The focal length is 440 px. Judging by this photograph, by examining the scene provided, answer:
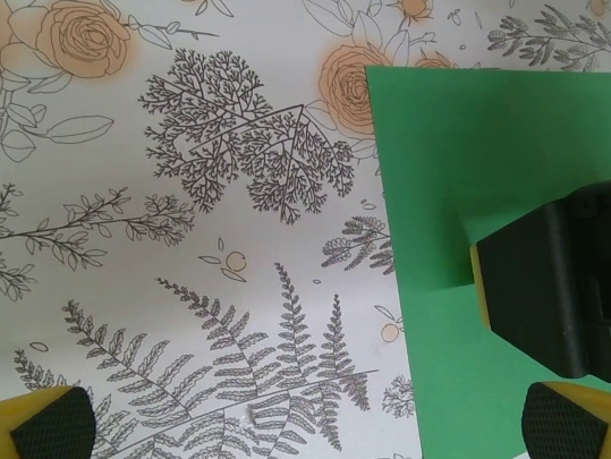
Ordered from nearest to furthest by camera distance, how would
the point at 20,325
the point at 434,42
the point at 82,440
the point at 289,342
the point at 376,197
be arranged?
1. the point at 82,440
2. the point at 20,325
3. the point at 289,342
4. the point at 376,197
5. the point at 434,42

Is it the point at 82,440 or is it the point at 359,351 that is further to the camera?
the point at 359,351

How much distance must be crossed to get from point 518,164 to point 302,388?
0.156m

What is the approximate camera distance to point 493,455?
0.205 meters

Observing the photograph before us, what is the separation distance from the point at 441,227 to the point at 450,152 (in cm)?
3.6

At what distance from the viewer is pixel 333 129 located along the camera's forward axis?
183 mm

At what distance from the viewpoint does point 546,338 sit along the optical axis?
152 mm

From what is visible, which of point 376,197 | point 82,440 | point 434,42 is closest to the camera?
point 82,440

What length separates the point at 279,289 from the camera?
0.168 meters

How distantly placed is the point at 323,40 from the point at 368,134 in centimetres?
4.3

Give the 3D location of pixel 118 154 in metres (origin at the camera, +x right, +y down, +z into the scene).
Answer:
(-0.063, -0.025, 0.148)

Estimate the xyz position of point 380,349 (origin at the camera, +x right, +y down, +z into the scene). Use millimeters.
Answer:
(31, 50, 184)

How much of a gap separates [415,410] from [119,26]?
189 mm

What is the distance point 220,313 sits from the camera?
0.517 feet

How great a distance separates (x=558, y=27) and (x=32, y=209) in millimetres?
274

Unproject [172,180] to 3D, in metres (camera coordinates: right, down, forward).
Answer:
(-0.047, -0.017, 0.155)

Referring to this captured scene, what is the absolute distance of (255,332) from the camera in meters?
0.162

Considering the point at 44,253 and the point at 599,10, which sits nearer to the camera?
the point at 44,253

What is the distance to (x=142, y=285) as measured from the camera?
148 mm

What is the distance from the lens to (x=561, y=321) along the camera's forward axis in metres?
0.145

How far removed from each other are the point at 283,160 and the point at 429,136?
2.89 inches

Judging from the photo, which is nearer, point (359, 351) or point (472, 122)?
point (359, 351)

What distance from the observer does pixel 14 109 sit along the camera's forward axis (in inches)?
5.36
